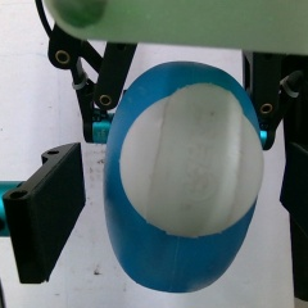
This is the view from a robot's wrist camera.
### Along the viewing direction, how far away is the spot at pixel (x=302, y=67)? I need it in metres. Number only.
0.114

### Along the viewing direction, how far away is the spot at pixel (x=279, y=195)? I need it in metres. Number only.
0.369

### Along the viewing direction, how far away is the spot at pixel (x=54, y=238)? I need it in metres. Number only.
0.082

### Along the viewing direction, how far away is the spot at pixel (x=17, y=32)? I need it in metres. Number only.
0.381

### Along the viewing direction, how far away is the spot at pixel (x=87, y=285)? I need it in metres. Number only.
0.364

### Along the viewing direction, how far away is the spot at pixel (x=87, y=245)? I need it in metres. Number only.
0.366

